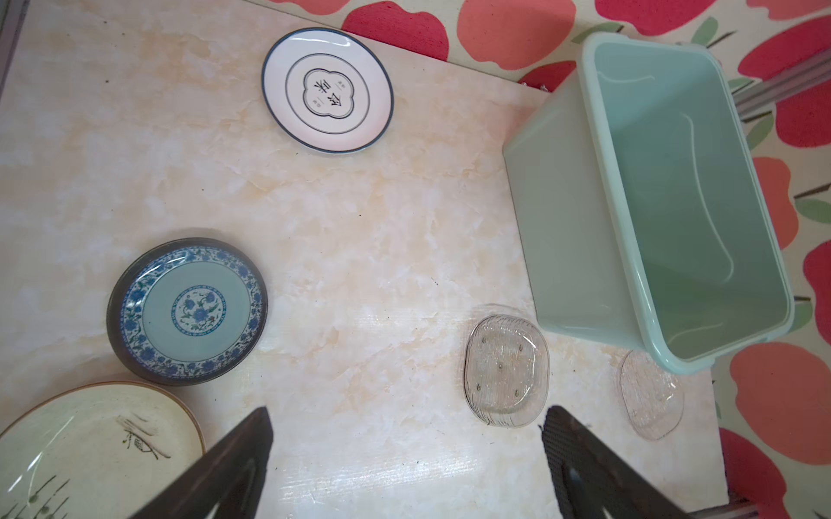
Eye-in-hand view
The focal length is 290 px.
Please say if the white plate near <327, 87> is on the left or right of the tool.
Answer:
left
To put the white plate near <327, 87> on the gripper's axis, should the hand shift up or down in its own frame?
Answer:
up
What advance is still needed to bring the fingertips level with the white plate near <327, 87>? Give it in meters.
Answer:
0.420
